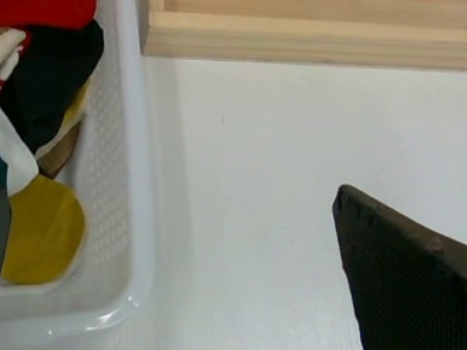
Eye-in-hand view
Point to a white basket, then give the depth in cm. If it isn't there, say "can't see it". Answer: [121, 214], 36.0 cm
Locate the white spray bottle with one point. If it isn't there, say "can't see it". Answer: can't see it
